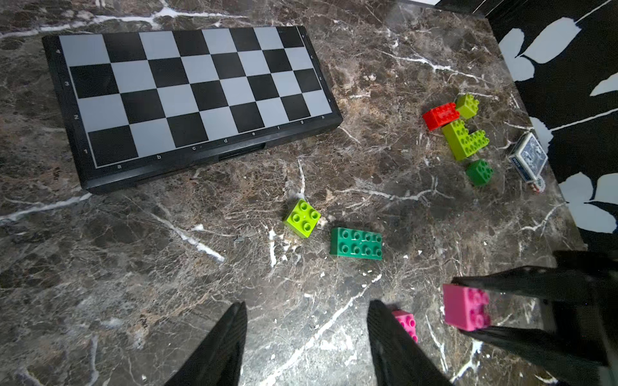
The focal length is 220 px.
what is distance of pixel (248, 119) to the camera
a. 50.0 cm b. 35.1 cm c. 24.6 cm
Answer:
c.
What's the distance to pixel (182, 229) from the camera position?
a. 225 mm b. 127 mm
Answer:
a.
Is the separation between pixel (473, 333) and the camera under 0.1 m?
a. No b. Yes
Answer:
a.
